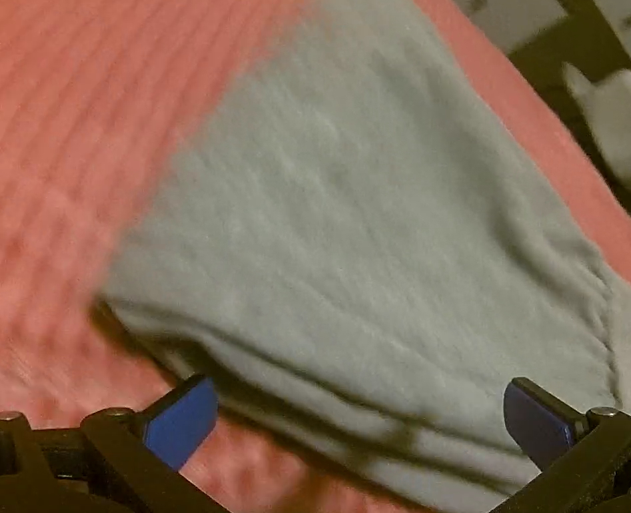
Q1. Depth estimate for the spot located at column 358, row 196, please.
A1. 211 mm

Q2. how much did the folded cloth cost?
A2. i can't tell what it cost from a photo.

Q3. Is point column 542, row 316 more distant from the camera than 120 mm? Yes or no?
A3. yes

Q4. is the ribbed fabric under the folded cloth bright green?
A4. no, the ribbed fabric is a pinkish red, not green.

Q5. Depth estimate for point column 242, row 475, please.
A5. 163 mm

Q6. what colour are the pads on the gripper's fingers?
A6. dark blue

